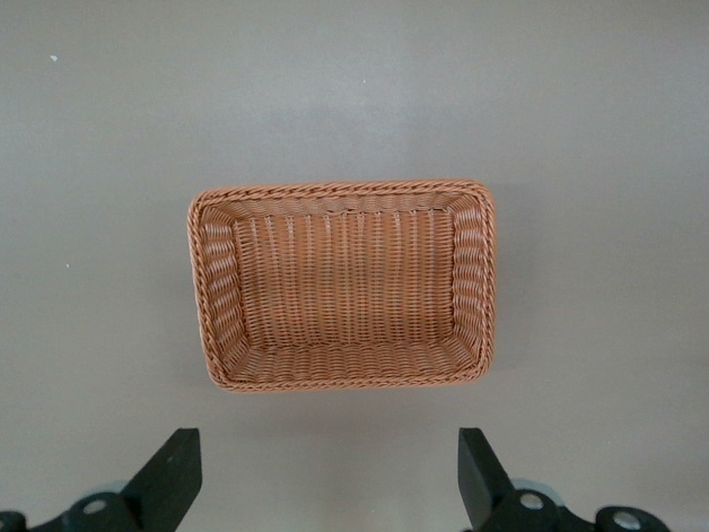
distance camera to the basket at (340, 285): 21.9 in
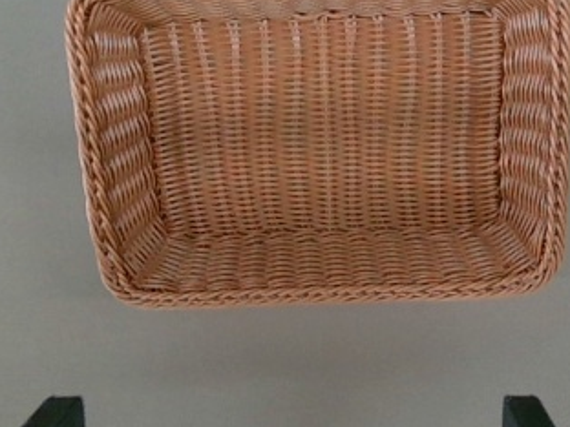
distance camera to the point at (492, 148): 21.4 in
